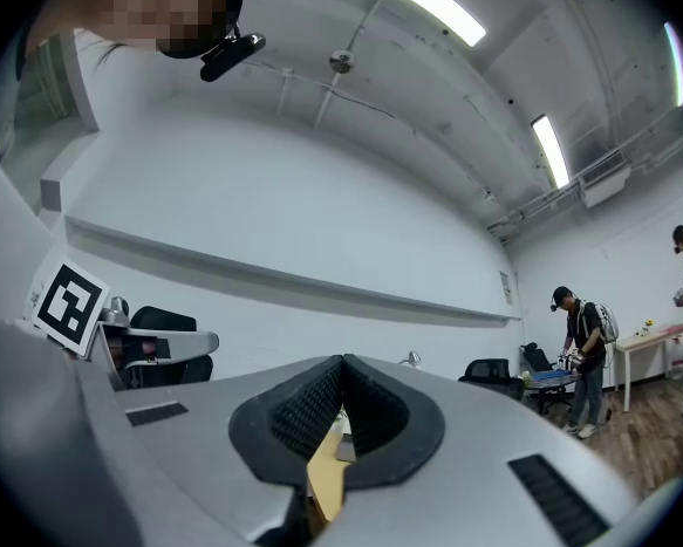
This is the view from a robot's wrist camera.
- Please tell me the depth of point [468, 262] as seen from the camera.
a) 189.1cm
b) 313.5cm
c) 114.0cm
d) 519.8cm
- a)
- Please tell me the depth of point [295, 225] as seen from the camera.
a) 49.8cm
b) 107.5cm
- b)
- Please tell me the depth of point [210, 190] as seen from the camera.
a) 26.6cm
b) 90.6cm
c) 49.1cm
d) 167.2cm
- b)
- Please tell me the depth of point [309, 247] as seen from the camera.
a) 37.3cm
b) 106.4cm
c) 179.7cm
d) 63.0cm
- b)
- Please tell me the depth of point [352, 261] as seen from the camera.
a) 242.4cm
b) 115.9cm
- b)
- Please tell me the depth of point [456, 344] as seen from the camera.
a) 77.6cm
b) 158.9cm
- b)
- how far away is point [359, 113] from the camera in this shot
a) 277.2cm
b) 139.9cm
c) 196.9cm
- b)
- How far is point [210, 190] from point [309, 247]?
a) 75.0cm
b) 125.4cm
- a)
